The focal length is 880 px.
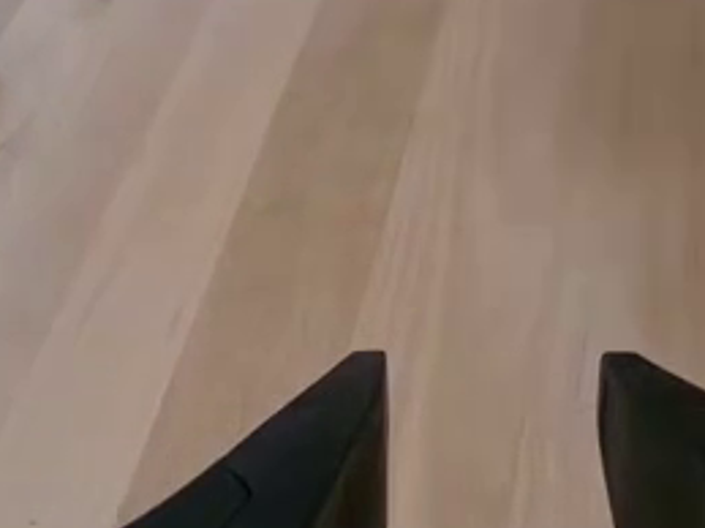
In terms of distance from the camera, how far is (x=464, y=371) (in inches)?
8.18

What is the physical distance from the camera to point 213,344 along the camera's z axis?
0.238 metres

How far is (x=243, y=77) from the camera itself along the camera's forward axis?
0.300m

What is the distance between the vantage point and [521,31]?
268 millimetres

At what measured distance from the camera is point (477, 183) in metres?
0.239

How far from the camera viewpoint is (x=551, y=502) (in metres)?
0.183

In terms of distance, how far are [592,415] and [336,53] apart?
15.5cm

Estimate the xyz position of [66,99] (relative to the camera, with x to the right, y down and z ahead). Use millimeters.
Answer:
(-102, -59, 325)

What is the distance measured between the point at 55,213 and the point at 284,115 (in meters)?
0.080

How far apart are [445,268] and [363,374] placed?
0.133 meters

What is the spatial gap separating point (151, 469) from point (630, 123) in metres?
0.153

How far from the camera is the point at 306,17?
0.308 meters

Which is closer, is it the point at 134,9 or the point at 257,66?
the point at 257,66

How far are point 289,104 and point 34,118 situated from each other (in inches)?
4.03

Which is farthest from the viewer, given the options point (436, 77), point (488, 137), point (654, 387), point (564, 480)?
point (436, 77)

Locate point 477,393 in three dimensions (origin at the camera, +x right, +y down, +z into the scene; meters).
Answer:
(0.029, 0.030, 0.203)

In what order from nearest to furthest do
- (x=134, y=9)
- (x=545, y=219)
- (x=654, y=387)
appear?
(x=654, y=387), (x=545, y=219), (x=134, y=9)

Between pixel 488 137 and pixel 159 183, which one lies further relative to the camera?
pixel 159 183

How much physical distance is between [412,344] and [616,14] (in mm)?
123

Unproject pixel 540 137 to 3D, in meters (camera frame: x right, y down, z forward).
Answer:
(0.053, -0.035, 0.242)

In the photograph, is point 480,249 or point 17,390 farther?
point 17,390

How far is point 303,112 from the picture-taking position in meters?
0.280

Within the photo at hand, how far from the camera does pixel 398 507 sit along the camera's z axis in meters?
0.194
